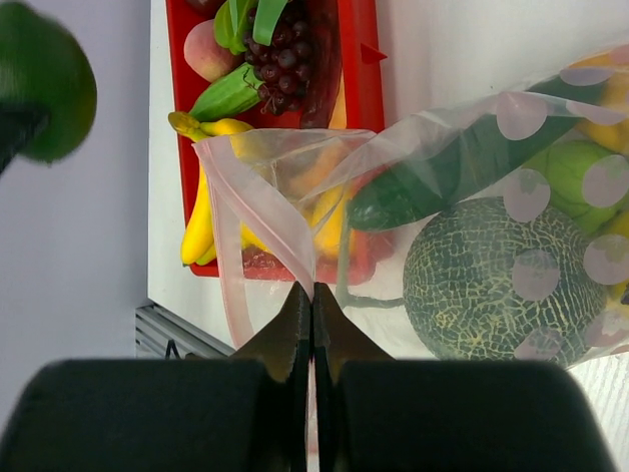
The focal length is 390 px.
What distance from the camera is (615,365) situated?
11.53 inches

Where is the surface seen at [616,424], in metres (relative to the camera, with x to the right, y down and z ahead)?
(0.232, 0.144, 0.296)

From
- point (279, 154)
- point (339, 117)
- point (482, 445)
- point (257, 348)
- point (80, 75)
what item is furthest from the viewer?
point (339, 117)

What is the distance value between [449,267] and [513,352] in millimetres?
55

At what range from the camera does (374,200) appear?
233 millimetres

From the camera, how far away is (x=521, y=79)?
0.32 m

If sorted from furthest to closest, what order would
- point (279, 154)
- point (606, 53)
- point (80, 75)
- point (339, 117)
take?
1. point (339, 117)
2. point (606, 53)
3. point (80, 75)
4. point (279, 154)

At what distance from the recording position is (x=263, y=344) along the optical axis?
87mm

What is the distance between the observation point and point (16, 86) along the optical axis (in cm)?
21.4

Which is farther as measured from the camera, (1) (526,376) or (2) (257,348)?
(2) (257,348)

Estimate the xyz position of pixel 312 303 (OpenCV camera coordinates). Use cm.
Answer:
(0.0, 2.1, 12.1)

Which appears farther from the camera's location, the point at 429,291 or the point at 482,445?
the point at 429,291

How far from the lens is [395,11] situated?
39.1 cm

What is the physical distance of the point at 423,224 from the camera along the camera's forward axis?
23.8 cm

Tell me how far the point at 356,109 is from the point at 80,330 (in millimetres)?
706

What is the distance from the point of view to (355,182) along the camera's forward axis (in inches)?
8.86

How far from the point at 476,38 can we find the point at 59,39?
1.046 feet

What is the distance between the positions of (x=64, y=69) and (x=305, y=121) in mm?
262

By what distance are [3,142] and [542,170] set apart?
29.2 cm

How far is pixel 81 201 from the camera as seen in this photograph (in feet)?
2.34

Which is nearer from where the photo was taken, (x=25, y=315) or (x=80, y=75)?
(x=80, y=75)

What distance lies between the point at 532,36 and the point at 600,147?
140 millimetres

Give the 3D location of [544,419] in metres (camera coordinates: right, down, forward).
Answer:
(0.018, 0.015, 0.031)
